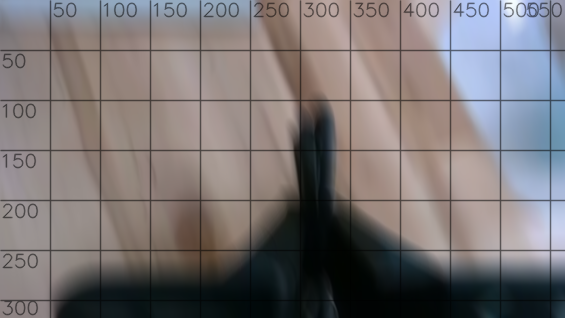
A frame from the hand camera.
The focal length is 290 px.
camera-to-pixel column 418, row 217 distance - 5.2 in
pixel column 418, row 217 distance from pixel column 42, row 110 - 6.8 in
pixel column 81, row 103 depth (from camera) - 5.1 in
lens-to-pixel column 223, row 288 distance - 1.4 in
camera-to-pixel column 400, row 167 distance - 5.4 in
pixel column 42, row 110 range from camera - 5.0 in
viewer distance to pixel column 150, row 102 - 5.2 in
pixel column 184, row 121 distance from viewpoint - 5.2 in
